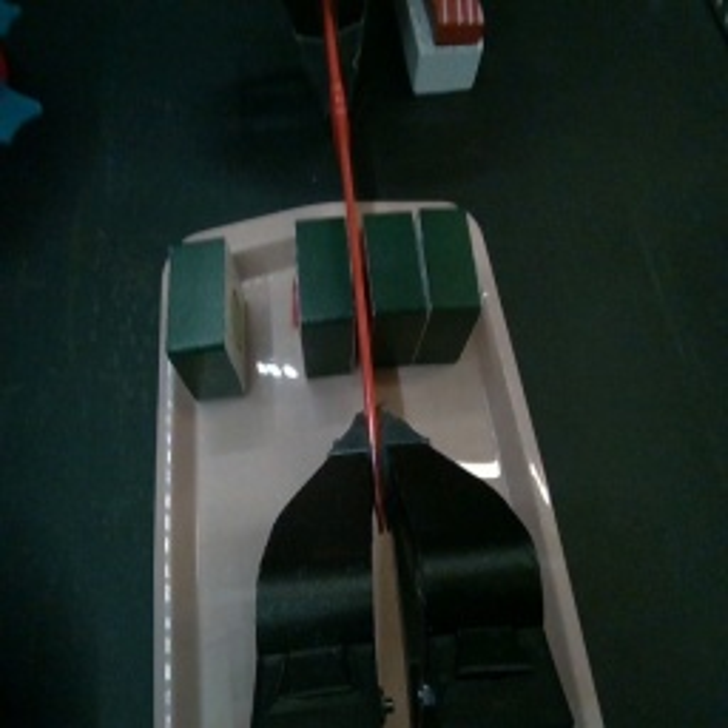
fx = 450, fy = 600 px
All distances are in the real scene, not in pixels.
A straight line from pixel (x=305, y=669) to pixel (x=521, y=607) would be 3.6 centimeters long.
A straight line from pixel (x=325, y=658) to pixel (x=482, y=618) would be 2.6 centimeters long.
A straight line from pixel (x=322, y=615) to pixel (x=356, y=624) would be 0.5 centimeters long.
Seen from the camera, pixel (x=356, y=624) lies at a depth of 7.0 centimeters.
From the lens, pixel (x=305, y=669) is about 7.0 centimeters away.
